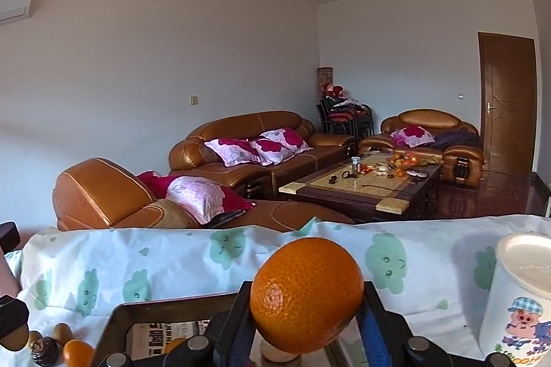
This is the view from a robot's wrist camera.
A gripper starting at the camera moves straight at a fixed speed. Which of the orange at (x=308, y=290) or the pig-print mug takes less time to reach? Answer: the orange
From the viewpoint of someone looking out from the camera, is the pig-print mug on their right or left? Answer: right
Suppose the image is rotated so its left edge becomes the top edge. Would the pig-print mug be above or below the orange at (x=308, y=290)? Answer: below
If a point cloud filter discards everything nearer than a cutoff distance, which of the orange at (x=308, y=290) or the pig-print mug could survive while the other is cut? Answer: the pig-print mug
